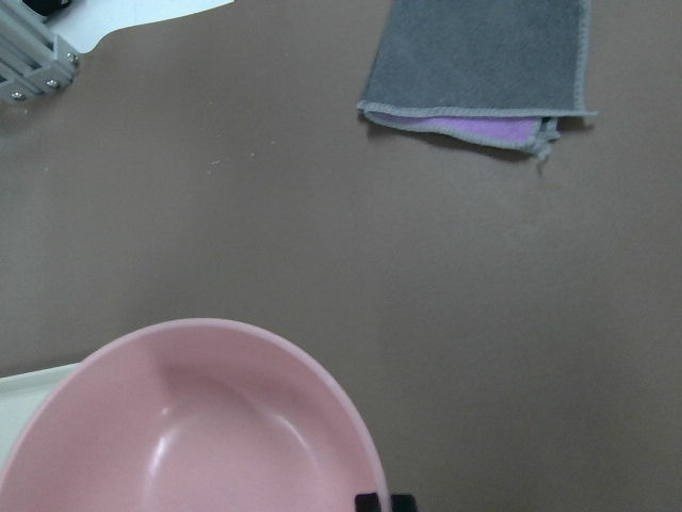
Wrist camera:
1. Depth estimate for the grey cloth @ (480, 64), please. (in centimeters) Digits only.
30.5
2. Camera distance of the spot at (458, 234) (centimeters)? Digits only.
28.9
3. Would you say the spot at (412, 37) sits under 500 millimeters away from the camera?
yes
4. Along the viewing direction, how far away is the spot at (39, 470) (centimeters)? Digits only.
18.5
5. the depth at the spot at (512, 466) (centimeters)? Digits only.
25.0
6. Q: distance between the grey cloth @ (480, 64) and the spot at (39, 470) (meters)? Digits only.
0.306
